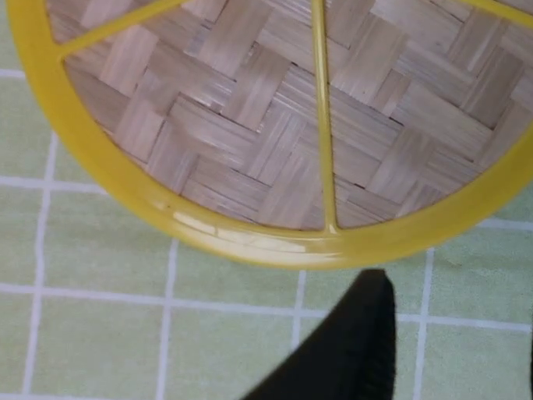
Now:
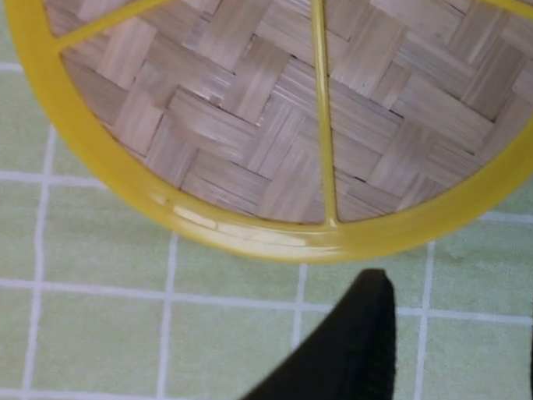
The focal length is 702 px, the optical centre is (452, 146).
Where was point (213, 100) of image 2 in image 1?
[214, 107]
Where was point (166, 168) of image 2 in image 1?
[167, 174]
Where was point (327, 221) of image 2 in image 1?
[327, 228]
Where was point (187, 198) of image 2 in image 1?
[187, 204]
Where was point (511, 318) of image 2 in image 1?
[510, 325]
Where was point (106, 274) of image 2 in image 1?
[106, 280]
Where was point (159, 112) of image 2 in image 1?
[160, 119]
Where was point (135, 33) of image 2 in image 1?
[137, 41]
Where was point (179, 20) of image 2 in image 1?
[181, 28]
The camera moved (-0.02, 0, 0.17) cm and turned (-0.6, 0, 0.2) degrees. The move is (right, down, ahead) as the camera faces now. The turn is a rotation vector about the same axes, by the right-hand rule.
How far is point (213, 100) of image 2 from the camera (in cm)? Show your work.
In image 1: (214, 107)
Lens distortion: small
Corrected for the turn = (214, 107) rotated by (0.6, 0, -0.2) degrees = (214, 100)
Disparity in x = 214 − 213 = 1 px, too small to triangulate
Estimated depth ≈ 23.4 cm
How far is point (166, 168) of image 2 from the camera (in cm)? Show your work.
In image 1: (167, 174)
Lens distortion: small
Corrected for the turn = (167, 174) rotated by (0.6, 0, -0.2) degrees = (167, 168)
Disparity in x = 167 − 166 = 1 px, too small to triangulate
Estimated depth ≈ 23.8 cm
